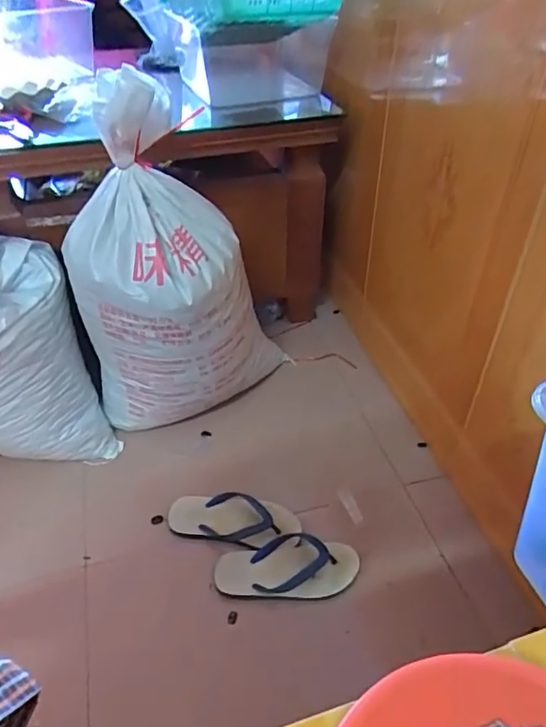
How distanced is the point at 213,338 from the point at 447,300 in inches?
19.19

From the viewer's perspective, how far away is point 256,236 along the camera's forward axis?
117.7 centimetres

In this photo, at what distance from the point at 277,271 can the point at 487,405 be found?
611mm

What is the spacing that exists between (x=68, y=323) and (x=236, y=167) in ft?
1.664

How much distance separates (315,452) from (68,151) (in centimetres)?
73.3

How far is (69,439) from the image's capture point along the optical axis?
1041 millimetres

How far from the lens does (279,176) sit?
3.779 feet

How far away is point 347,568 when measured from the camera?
0.875 meters

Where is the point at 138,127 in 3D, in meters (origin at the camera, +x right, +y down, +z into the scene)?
(-0.210, -0.368, 0.824)

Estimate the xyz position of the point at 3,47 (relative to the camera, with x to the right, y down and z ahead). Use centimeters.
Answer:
(-64.5, -75.7, 126.4)

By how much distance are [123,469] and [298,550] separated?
391 mm

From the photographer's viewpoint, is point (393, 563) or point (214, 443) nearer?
point (393, 563)

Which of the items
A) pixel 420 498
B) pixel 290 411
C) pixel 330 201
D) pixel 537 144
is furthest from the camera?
pixel 330 201

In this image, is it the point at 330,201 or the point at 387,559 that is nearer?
the point at 387,559

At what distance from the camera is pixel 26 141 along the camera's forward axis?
0.920 metres

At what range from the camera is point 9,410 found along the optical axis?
3.076 feet

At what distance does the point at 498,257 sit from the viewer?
93.2 cm

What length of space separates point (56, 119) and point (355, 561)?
3.105 ft

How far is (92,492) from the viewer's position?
102.1cm

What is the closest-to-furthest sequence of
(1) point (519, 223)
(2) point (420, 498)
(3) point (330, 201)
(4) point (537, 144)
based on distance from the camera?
(4) point (537, 144)
(1) point (519, 223)
(2) point (420, 498)
(3) point (330, 201)

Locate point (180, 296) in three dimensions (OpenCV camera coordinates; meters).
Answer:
(-0.151, -0.110, 0.861)

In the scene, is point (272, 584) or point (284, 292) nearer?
point (272, 584)

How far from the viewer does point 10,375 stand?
0.908m
